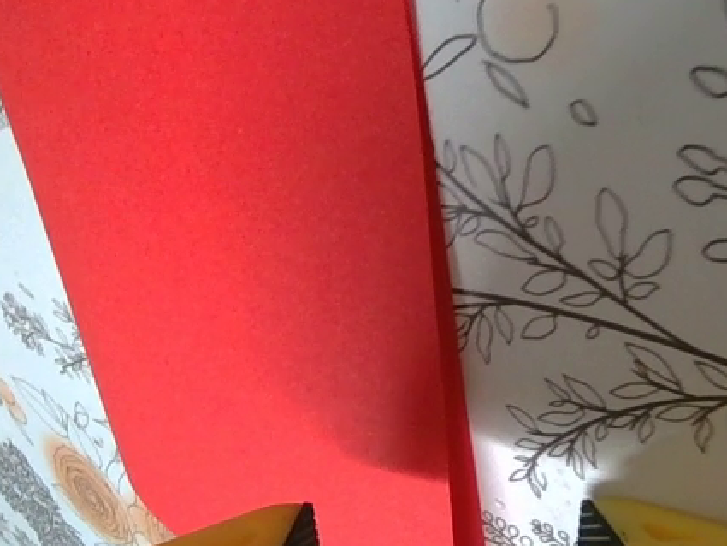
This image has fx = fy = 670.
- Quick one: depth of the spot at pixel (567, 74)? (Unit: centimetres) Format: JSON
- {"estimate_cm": 6.7}
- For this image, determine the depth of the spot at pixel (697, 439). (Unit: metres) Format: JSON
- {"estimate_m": 0.074}
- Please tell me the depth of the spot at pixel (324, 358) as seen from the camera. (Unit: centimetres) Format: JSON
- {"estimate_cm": 11.1}
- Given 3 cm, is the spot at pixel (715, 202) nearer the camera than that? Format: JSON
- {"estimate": false}
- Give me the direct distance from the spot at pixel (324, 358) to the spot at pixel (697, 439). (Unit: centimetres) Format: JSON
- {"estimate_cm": 5.9}
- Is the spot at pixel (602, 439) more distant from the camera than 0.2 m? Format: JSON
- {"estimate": false}
